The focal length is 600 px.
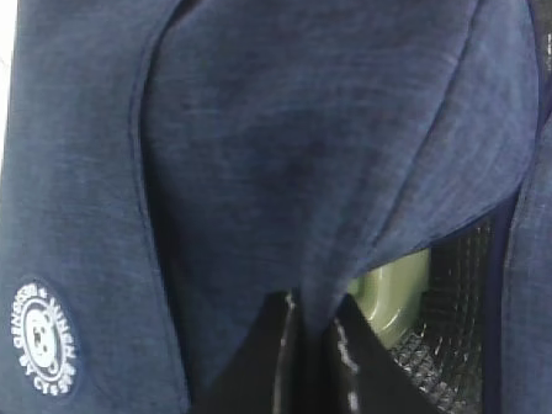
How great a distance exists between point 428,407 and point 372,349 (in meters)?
0.016

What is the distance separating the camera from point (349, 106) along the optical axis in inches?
4.60

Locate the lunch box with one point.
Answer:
(391, 292)

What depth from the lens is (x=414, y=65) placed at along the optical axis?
0.115 metres

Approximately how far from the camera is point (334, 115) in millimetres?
118

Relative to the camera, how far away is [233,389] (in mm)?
84

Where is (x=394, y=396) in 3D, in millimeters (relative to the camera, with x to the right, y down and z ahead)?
(16, 25, 81)

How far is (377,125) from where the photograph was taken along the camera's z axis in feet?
0.375

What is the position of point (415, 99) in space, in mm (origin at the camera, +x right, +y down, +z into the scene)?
(27, -21, 114)

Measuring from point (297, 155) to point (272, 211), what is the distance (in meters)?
0.013

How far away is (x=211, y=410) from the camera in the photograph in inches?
3.11

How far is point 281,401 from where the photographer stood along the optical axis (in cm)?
8.2

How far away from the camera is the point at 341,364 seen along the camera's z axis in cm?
9.0
